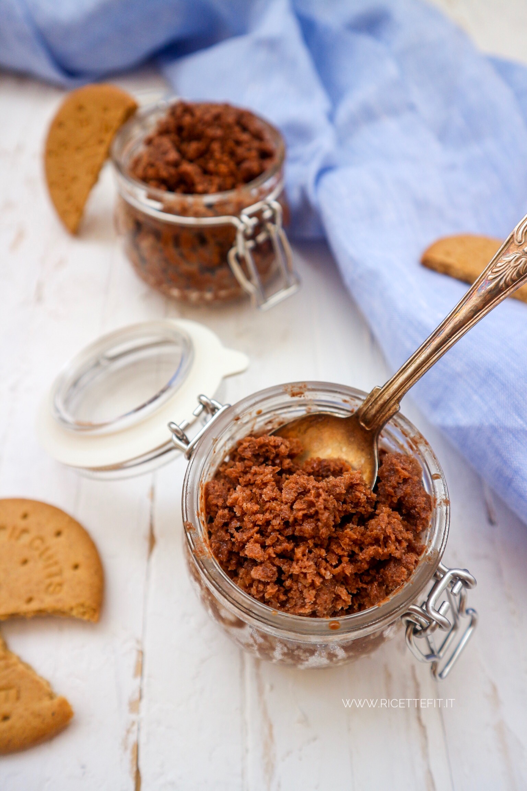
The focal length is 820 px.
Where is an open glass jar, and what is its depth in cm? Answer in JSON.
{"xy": [144, 436], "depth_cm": 27.5}
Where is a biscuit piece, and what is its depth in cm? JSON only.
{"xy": [82, 145], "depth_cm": 37.3}
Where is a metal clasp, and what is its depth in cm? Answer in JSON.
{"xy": [440, 620], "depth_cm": 22.3}
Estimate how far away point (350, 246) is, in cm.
33.2
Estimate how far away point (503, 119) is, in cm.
37.8
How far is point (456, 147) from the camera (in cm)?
38.3
